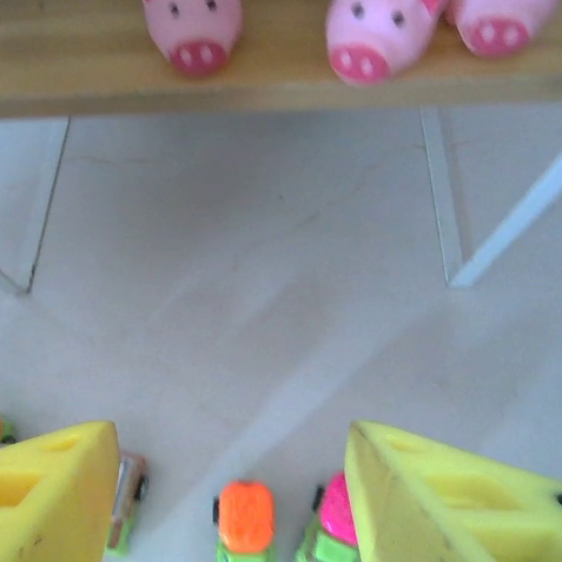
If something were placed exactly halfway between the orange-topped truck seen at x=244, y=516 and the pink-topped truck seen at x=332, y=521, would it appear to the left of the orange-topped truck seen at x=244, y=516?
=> no
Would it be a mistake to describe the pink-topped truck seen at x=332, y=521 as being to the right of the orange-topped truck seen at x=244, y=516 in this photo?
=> no
